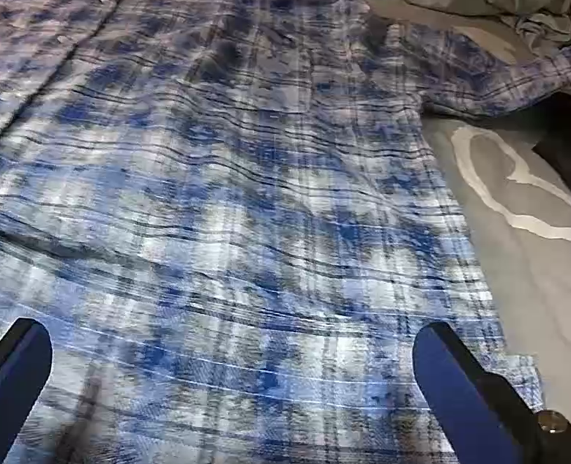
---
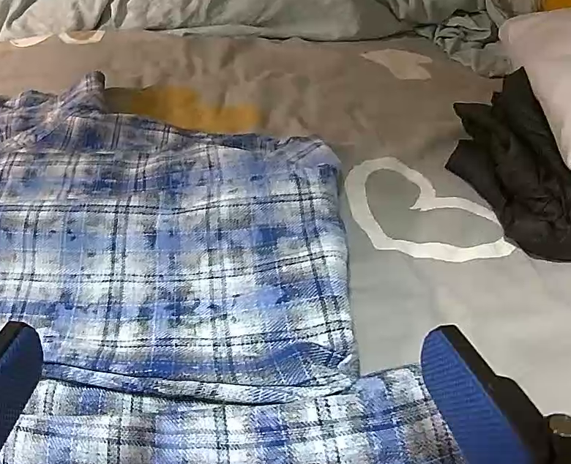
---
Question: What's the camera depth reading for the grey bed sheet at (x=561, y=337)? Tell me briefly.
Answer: It's roughly 22.8cm from the lens.

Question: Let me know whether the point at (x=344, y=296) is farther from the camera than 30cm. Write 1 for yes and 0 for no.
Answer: 0

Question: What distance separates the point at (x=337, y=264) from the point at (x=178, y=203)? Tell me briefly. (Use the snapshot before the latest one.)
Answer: 8.2cm or so.

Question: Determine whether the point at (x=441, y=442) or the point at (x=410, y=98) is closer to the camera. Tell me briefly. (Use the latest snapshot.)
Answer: The closer one is the point at (x=441, y=442).

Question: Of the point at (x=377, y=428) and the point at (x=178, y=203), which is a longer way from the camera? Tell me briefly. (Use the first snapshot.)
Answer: The point at (x=178, y=203) is deeper.

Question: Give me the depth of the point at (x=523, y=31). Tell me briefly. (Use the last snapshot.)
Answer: Its depth is about 34.1cm.

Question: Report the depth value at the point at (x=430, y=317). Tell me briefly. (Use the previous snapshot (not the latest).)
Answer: 19.8cm.

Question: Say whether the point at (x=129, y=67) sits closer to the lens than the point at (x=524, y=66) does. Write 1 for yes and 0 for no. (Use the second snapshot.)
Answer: 0

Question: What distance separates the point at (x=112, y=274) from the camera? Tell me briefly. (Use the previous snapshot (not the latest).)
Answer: It's 17.7cm away.

